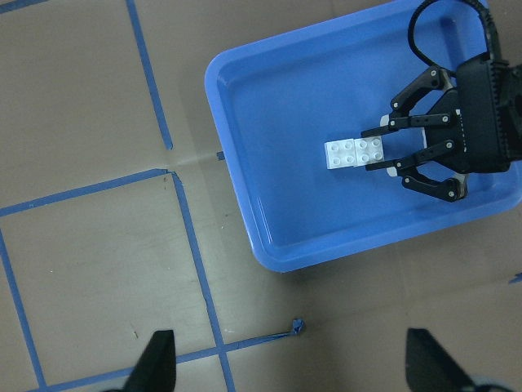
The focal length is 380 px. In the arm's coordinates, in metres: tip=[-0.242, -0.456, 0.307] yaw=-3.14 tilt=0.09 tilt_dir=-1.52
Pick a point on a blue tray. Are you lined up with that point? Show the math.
Blue tray: at (289, 93)
Where the gripper would land: (276, 237)
Gap right in the image ≈ 0.019 m
Gap up in the image ≈ 0.177 m
Image right, in the arm's axes = (cos(yaw), sin(yaw)) = (cos(-3.14), sin(-3.14)) = (-1.000, -0.002)
Image up, in the arm's axes = (-sin(yaw), cos(yaw)) = (0.002, -1.000)
Move = gap right × image right + gap up × image up = 0.019 × (-1.000, -0.002) + 0.177 × (0.002, -1.000) = (-0.019, -0.177) m
Target = tip + move = (-0.242, -0.456) + (-0.019, -0.177) = (-0.261, -0.633) m
Length of the move = √((-0.019)² + (-0.177)²) = 0.178 m
Lined up (within 0.02 m)? 0.178 ≥ 0.02, so no
